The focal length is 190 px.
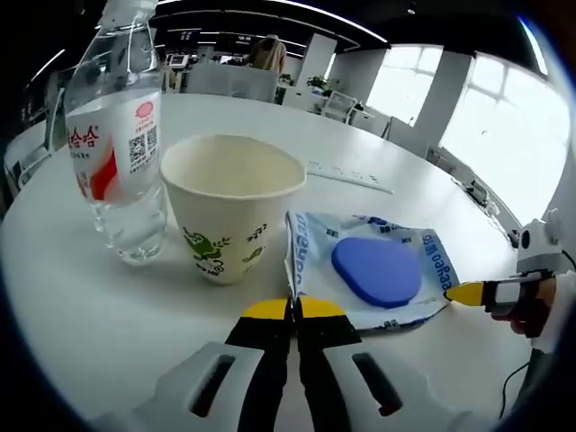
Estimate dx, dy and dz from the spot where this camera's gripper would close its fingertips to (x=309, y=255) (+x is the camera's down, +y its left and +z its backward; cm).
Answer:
(-1.7, -1.5, -2.7)

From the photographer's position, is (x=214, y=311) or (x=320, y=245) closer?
(x=214, y=311)

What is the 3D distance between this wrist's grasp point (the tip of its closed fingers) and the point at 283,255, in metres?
0.034

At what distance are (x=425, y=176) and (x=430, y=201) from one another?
0.259 meters

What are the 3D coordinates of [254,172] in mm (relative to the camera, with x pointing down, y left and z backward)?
(-26, 25, -115)

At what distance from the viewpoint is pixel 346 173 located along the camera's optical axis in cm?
32.4

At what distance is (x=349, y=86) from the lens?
4.262 m

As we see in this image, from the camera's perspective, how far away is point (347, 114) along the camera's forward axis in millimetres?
2783

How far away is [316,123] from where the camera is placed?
1.947 feet

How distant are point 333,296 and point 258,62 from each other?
101.35 inches

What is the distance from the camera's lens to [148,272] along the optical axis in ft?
0.338

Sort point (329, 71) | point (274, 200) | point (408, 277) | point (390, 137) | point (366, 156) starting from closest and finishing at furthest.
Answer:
1. point (274, 200)
2. point (408, 277)
3. point (366, 156)
4. point (390, 137)
5. point (329, 71)

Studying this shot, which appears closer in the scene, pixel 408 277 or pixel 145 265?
pixel 145 265

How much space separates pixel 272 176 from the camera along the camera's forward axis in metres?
0.111

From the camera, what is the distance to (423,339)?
0.114 m

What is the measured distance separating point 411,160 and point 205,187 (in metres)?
0.849

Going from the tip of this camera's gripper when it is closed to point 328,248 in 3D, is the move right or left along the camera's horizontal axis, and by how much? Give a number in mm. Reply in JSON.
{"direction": "right", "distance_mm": 33}

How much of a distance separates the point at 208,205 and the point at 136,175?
0.046 meters

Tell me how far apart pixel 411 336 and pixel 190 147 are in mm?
218

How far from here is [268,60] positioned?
175.6 centimetres

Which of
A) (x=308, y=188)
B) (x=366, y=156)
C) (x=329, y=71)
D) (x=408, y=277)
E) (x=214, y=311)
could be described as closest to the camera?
(x=214, y=311)

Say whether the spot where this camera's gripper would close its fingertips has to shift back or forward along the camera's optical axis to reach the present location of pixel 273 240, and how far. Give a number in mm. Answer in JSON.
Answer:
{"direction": "forward", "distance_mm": 37}

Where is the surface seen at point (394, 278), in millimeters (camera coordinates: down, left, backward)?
(59, -91, -148)

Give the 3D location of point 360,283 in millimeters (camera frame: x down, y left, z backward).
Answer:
(55, -52, -136)

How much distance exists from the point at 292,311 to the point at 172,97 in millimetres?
805

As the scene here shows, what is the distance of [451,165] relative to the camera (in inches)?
64.99

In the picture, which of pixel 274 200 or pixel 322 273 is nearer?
pixel 274 200
